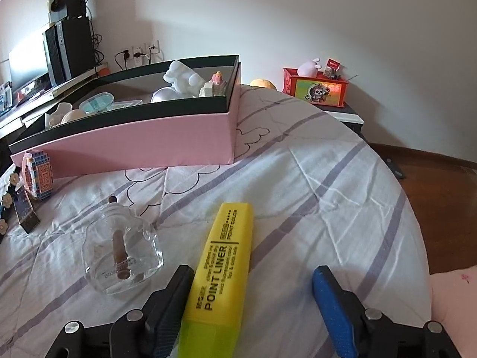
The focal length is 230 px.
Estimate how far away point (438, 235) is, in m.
1.054
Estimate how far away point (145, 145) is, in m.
0.170
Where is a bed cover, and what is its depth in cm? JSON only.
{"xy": [330, 200], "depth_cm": 15.3}
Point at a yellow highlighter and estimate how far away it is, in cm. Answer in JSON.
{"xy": [215, 293], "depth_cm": 8.9}
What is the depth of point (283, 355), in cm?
8.6
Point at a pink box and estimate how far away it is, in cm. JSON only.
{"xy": [136, 141], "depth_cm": 16.6}
